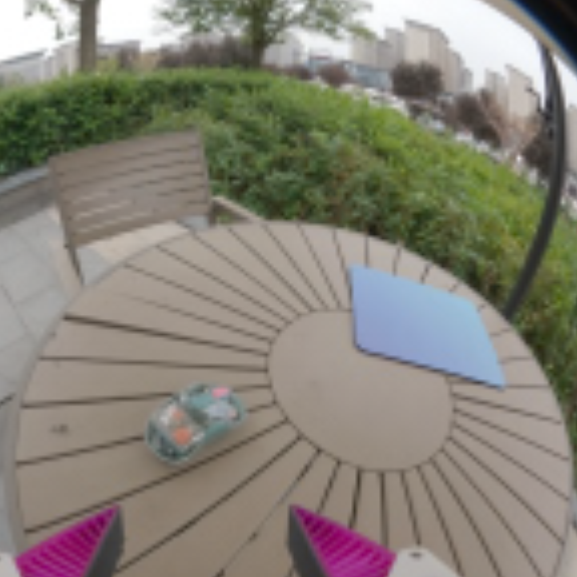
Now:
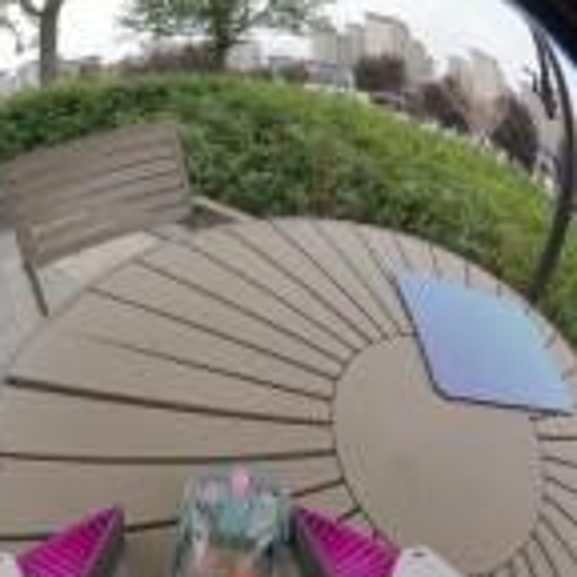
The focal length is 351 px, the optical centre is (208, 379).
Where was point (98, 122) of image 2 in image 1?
[134, 112]
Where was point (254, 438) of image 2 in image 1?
[217, 357]
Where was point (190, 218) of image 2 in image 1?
[210, 213]
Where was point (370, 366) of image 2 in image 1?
[307, 325]
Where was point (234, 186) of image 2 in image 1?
[259, 184]
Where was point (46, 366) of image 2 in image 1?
[92, 310]
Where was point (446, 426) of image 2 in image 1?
[357, 369]
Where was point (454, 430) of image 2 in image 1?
[364, 372]
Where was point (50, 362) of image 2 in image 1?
[95, 308]
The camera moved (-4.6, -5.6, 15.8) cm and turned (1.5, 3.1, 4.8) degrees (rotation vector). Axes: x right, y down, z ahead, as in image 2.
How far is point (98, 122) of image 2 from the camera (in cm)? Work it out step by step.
In image 1: (134, 112)
Lens distortion: too large to triangulate
Estimated depth ≈ 248.3 cm
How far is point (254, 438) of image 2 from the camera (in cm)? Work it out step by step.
In image 1: (217, 357)
Lens distortion: small
Corrected for the turn = (217, 357) rotated by (-1.5, -3.1, -4.8) degrees = (197, 366)
Parallax in y = 366 − 438 = -72 px
Pixels from centre = 366 − 379 = -13 px
Depth = (focal length × move down − pixels from centre × move ahead) ÷ parallax = (351 × (-5.6) − (-13) × 15.8) ÷ (-72) = (-1965.6 − (-205.4)) ÷ (-72) = -1760.2 ÷ (-72) = 24.4 cm
